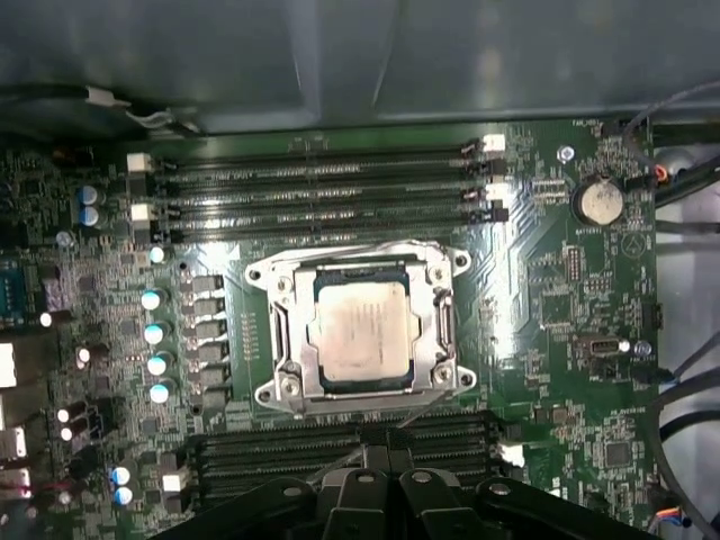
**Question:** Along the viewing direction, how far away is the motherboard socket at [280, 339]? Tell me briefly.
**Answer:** 20.3 centimetres or so.

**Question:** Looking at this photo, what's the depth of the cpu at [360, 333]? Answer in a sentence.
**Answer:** It's about 20.0 centimetres away.

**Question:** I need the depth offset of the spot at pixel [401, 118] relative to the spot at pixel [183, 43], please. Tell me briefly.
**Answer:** Roughly 7.3 centimetres.

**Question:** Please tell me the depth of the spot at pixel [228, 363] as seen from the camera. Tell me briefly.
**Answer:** Somewhere near 20.5 centimetres.

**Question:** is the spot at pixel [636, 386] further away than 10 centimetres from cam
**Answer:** yep

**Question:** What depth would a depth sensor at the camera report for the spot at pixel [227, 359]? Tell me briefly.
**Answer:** 20.5 centimetres from the camera.

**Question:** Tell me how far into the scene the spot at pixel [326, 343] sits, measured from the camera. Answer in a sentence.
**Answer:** I'd say 20.0 centimetres.

